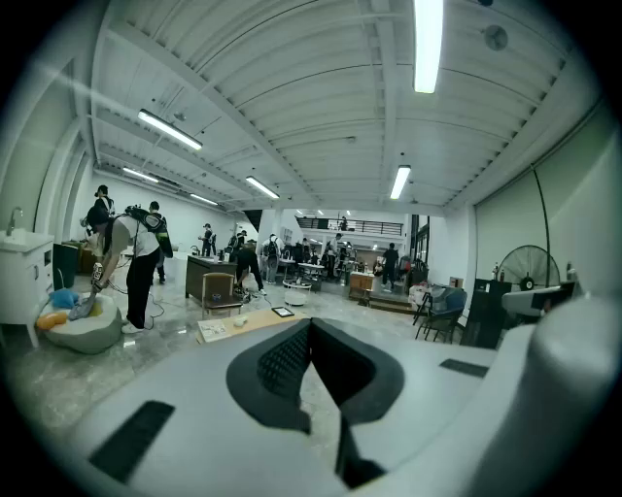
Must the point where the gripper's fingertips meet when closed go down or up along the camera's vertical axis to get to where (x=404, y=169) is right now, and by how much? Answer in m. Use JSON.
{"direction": "up", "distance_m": 1.240}

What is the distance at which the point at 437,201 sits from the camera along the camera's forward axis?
304.0cm

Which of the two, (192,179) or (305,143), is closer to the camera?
(305,143)

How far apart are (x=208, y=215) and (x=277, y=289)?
3.883 m

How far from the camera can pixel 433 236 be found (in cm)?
399.8

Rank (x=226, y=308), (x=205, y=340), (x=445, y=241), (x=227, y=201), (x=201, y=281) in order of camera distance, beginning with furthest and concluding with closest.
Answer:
1. (x=227, y=201)
2. (x=445, y=241)
3. (x=201, y=281)
4. (x=226, y=308)
5. (x=205, y=340)

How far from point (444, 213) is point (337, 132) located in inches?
146.79

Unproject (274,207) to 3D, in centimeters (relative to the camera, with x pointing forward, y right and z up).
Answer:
(501.5, -124.7, 142.3)

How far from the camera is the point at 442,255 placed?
328.2 cm

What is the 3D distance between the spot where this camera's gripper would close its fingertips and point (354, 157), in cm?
285.9

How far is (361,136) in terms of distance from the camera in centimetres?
178.8

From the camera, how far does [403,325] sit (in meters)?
2.312

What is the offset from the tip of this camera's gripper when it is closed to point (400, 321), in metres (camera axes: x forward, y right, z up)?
(2.371, 1.808, -1.437)

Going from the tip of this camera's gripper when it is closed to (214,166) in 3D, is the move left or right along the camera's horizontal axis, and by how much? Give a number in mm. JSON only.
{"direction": "left", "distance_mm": 2392}

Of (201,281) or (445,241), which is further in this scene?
(445,241)

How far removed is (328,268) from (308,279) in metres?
0.747

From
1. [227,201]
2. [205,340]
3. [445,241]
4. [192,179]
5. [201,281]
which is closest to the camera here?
[205,340]

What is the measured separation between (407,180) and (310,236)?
3.645 metres

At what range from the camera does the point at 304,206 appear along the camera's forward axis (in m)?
4.725

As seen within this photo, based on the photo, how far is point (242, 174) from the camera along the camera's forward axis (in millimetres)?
3418

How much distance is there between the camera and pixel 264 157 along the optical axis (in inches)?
104.31

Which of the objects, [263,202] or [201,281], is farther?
[263,202]

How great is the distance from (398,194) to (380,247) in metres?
3.161

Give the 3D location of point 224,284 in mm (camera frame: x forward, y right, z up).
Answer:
(1695, -1082, -479)

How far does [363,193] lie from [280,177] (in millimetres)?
2159

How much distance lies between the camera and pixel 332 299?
3.731m

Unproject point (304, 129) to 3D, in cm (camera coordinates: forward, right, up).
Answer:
(182.7, -7.7, 174.4)
